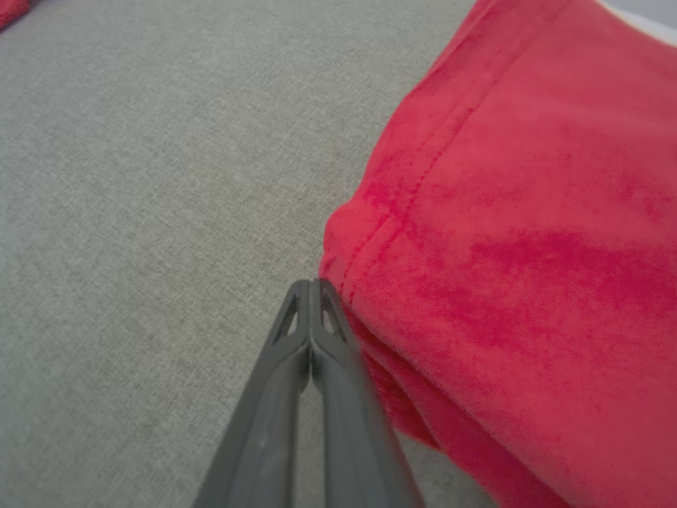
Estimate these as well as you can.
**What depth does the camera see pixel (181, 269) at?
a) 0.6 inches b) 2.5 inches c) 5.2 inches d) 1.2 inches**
c) 5.2 inches

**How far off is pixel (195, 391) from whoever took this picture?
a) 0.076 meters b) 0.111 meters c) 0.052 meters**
b) 0.111 meters

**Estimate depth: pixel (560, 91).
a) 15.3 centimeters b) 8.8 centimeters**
a) 15.3 centimeters

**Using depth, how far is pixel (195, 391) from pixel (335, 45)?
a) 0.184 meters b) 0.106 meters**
a) 0.184 meters

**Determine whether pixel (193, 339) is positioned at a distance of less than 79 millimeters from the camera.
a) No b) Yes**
a) No

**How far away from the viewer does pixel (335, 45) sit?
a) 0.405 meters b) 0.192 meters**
b) 0.192 meters

